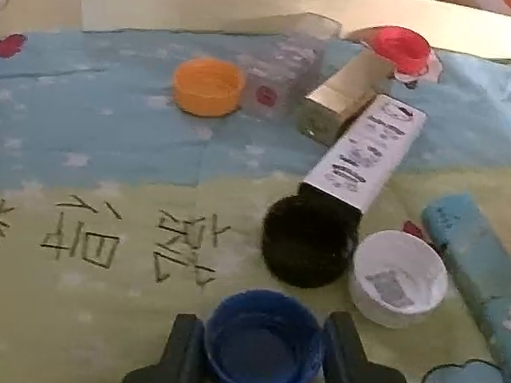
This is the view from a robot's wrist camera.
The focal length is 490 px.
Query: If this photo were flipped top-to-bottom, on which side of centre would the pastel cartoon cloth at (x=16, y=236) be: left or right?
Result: left
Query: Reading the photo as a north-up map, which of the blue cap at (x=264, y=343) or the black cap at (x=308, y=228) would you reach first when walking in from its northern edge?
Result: the black cap
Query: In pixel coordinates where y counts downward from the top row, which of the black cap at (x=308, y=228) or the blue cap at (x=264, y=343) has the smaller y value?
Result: the black cap
